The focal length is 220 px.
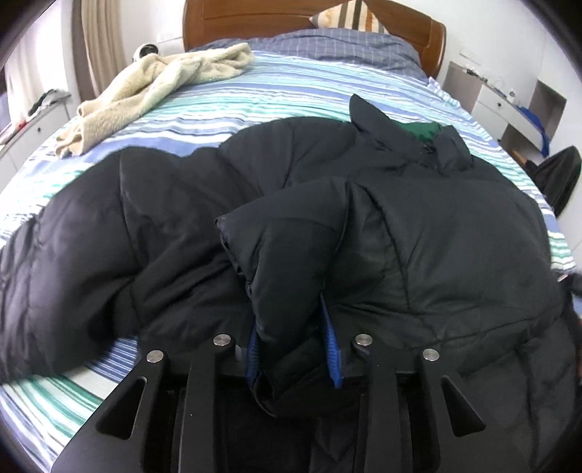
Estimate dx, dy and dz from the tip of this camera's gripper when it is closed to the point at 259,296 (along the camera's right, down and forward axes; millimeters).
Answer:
(-12, -12, -37)

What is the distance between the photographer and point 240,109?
12.62 inches

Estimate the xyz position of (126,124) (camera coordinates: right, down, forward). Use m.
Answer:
(-0.278, -0.202, 0.269)

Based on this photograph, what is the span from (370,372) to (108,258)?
0.14 m

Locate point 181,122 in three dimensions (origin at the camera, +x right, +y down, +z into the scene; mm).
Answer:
(-167, -188, 284)

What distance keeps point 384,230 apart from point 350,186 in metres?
0.03

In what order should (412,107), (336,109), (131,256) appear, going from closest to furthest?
(131,256), (336,109), (412,107)

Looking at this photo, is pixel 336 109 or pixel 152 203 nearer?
pixel 152 203

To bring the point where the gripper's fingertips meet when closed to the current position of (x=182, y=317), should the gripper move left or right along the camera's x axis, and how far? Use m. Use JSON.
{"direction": "left", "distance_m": 0.055}

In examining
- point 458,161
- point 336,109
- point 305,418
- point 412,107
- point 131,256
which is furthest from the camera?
point 412,107

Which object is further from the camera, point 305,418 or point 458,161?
point 458,161

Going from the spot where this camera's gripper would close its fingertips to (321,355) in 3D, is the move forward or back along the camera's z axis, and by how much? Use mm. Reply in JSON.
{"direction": "back", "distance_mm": 34}

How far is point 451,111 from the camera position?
575 mm

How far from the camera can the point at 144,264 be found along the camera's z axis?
115 millimetres

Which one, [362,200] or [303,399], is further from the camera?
[362,200]

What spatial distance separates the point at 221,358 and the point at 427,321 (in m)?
0.11

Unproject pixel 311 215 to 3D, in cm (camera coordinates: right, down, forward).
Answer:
(1.1, -1.3, 10.9)

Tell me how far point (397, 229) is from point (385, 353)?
7.9cm

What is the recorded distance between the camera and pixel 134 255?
113 millimetres

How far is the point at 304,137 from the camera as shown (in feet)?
0.64

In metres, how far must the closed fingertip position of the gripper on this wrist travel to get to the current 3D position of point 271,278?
0.04

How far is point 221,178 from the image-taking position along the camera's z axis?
164 mm

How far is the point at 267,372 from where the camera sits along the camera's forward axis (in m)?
0.09

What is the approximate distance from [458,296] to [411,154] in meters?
0.17

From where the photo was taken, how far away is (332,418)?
0.269 ft

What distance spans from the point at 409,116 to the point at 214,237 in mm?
539

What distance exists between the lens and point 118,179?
0.436 feet
